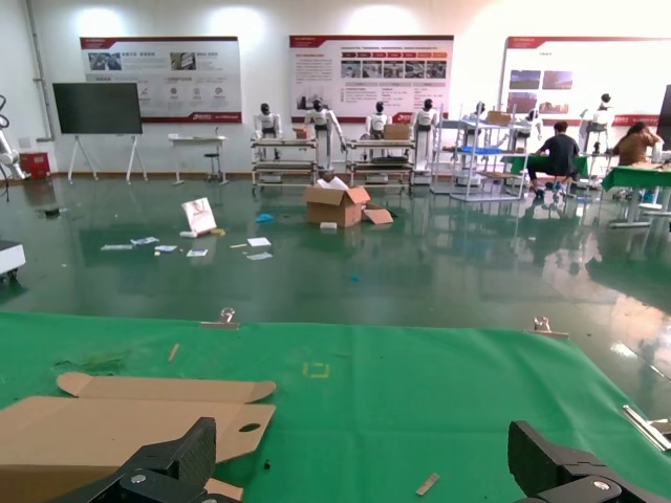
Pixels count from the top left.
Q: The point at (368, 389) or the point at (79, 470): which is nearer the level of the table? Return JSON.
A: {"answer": "point at (368, 389)"}
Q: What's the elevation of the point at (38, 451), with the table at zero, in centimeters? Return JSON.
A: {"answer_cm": 3.9}
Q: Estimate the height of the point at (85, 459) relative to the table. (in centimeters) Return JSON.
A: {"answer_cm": 4.0}
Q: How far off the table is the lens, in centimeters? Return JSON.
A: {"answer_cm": 34.7}
